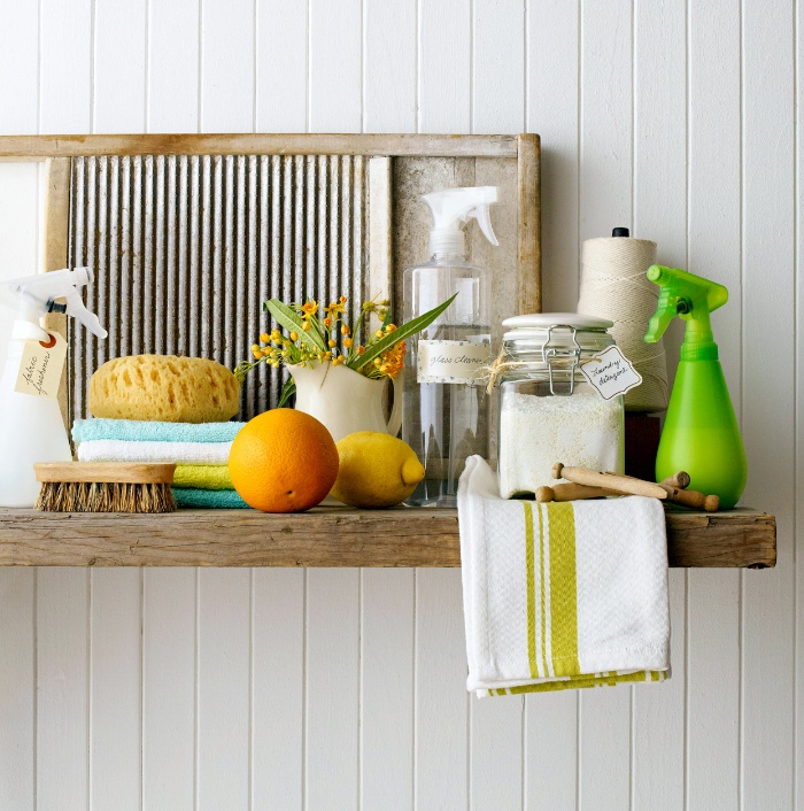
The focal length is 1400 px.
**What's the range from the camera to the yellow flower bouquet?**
roughly 1132 mm

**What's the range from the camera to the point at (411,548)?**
roughly 991 mm

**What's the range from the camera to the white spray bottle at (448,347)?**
roughly 1086 mm

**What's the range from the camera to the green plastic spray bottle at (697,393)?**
roughly 1060 mm

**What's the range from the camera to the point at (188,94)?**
roughly 1235 mm

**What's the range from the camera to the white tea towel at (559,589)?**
roughly 981 mm

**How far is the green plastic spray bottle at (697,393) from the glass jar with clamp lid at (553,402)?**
roughly 119 mm

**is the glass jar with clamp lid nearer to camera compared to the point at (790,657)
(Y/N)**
Y

